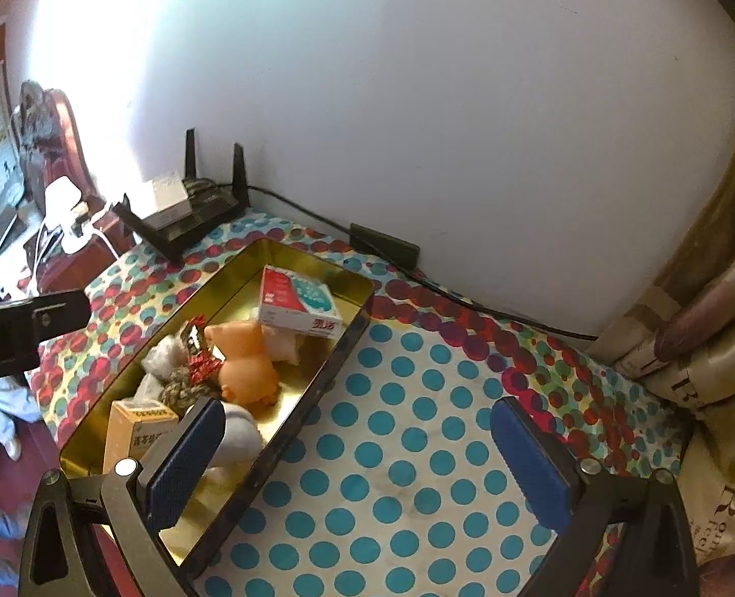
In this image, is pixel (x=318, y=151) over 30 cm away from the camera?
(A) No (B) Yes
B
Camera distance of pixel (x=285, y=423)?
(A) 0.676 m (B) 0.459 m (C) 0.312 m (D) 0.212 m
D
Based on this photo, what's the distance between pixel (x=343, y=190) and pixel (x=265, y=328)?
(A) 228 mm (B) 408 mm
A
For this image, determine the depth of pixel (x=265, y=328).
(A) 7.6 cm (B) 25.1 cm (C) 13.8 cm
B
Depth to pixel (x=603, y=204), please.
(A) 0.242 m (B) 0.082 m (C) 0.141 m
A
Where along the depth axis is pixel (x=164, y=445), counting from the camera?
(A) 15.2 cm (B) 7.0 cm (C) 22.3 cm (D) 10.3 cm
B
